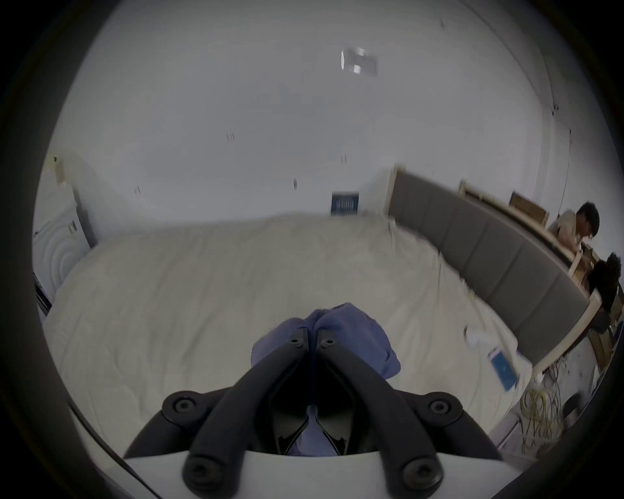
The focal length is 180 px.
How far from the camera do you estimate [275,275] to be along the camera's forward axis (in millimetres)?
585

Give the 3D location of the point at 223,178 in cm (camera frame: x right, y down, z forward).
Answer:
(-47.4, -38.2, 86.0)

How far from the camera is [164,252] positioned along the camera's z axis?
2.139 feet

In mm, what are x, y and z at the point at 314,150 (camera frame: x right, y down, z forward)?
(10, -535, 893)

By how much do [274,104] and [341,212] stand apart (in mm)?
746

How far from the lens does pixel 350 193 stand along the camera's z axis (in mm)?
1074

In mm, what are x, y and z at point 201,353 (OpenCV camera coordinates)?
(-259, 242, 335)

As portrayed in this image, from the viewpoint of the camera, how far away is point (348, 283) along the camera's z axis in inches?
22.24

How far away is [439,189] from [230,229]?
0.992 meters

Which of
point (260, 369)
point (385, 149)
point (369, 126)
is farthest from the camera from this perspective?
point (385, 149)

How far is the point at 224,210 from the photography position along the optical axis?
3.124 ft

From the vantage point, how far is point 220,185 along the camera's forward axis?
875 millimetres

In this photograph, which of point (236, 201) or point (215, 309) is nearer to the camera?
point (215, 309)

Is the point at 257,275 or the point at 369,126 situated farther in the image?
the point at 369,126

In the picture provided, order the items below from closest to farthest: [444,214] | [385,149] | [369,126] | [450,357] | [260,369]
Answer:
[260,369]
[450,357]
[444,214]
[369,126]
[385,149]

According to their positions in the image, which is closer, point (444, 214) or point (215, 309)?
point (215, 309)

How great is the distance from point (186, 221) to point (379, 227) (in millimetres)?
1088

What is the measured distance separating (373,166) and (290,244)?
719 mm

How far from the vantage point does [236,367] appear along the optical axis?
0.325 metres

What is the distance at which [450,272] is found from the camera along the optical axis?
56.6 cm

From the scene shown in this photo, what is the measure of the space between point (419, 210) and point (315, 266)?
1.951ft

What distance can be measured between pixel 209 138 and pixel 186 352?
93.2cm

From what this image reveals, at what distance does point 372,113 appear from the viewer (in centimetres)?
82.2
